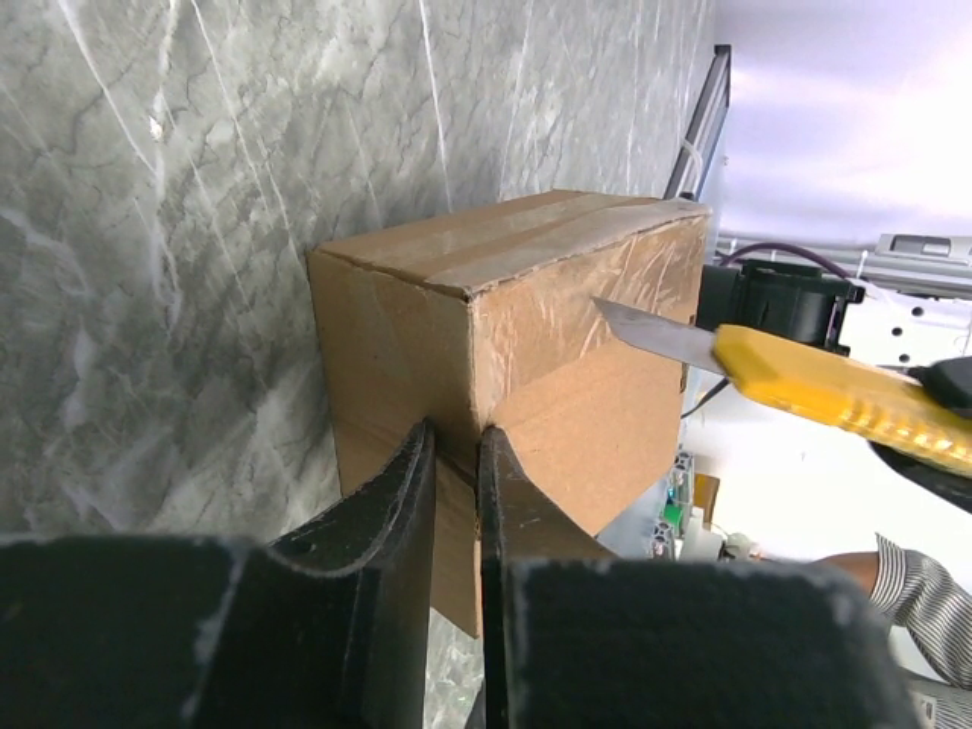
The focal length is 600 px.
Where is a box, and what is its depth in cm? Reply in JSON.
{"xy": [460, 319], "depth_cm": 12.3}
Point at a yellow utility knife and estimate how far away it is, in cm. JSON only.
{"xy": [811, 383], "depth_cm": 12.7}
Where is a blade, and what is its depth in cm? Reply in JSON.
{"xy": [649, 333], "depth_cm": 15.1}
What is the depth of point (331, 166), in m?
0.158
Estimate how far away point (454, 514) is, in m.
0.148
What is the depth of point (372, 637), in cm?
6.5
